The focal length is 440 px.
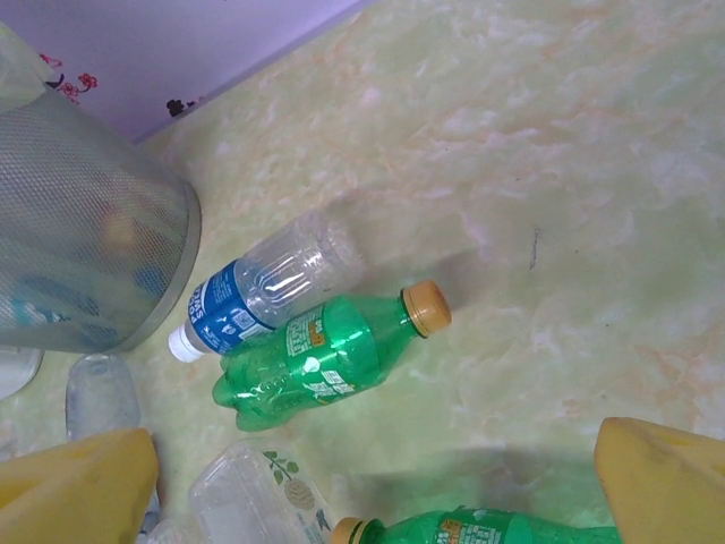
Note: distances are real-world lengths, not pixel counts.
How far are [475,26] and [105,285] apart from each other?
37.5cm

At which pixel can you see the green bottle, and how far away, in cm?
(323, 363), 25.3 cm

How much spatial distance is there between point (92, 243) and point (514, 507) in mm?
355

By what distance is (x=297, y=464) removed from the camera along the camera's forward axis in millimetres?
287

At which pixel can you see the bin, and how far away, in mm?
(79, 227), 342 mm

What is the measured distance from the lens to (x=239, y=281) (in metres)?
0.305

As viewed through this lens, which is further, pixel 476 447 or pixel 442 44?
pixel 442 44

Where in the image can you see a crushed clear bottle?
(255, 499)

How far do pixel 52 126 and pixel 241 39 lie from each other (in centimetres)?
25.0

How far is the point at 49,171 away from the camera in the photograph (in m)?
0.321

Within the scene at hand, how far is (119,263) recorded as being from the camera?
1.228 feet

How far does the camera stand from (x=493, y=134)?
0.313m

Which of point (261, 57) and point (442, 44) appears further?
point (261, 57)

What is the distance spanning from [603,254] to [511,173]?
8.2 cm

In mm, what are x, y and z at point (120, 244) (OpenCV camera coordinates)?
(-208, -24, 371)

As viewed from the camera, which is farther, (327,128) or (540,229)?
(327,128)

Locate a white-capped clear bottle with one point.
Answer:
(255, 292)

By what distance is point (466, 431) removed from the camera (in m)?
0.257

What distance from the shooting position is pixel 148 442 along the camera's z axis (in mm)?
92

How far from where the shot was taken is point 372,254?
0.332 m

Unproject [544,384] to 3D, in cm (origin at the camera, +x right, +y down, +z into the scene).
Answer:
(9.9, 6.2, 24.4)
